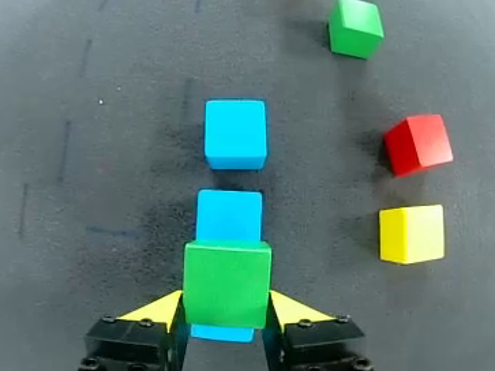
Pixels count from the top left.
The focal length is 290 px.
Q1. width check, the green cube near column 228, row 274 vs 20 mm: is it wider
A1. Yes.

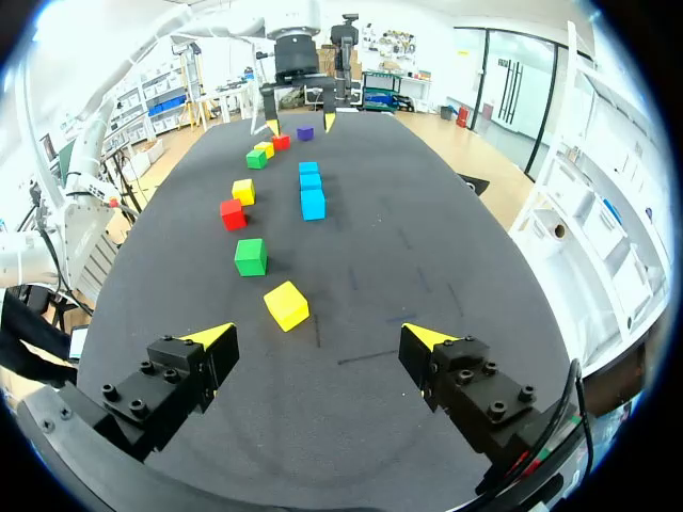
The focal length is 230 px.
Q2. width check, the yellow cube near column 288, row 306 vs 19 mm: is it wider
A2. Yes.

